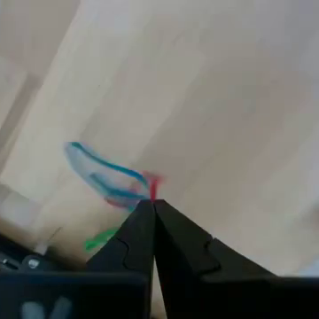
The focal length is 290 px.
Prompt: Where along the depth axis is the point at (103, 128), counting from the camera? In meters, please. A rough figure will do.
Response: 0.23

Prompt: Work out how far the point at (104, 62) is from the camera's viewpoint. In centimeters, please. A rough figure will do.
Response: 20

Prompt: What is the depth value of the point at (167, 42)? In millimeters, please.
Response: 200

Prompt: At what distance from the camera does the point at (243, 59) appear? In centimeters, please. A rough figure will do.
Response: 21

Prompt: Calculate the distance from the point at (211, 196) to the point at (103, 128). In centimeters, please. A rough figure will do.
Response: 11

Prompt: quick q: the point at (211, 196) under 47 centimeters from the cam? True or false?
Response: true

